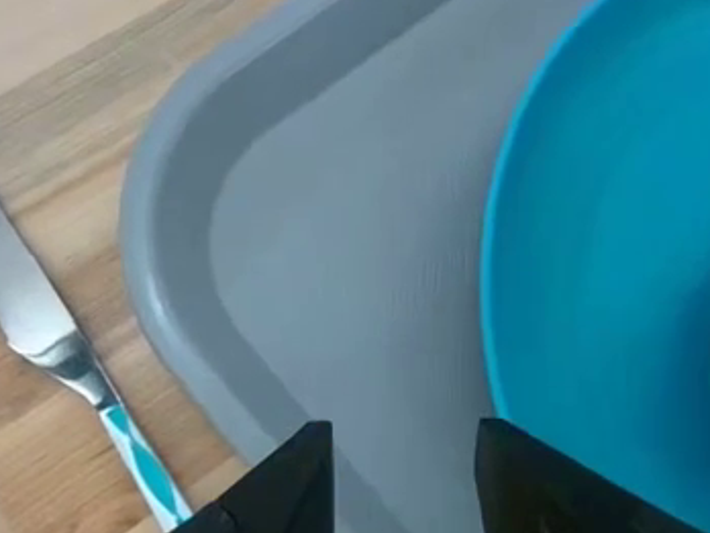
The teal-handled knife, relative to the gripper: left side or right side?
=> Left
fingertips to the teal-handled knife, forward component along the approach axis only? In centimeters, please.
=> Approximately 8.6 cm
